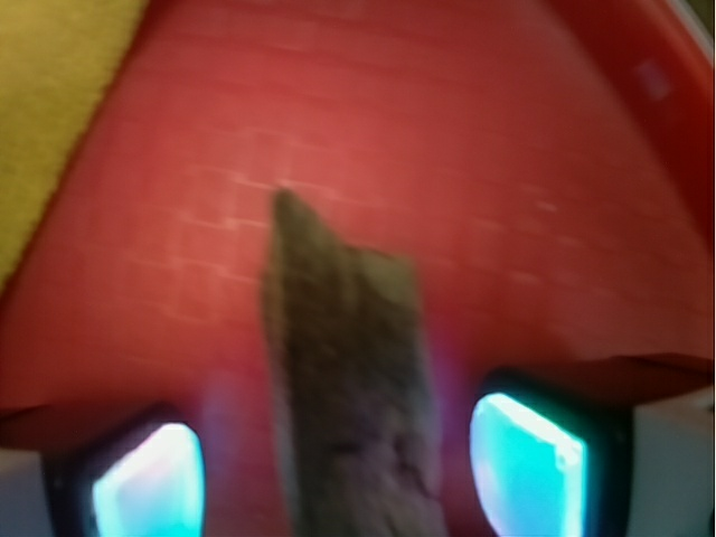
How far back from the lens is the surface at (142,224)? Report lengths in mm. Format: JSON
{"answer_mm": 71}

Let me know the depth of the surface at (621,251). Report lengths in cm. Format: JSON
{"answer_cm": 8.0}

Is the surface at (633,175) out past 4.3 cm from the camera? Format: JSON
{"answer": true}

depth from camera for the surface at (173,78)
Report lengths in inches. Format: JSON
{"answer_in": 2.8}

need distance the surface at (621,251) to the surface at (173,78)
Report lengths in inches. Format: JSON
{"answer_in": 4.1}

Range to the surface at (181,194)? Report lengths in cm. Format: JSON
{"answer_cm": 7.1}

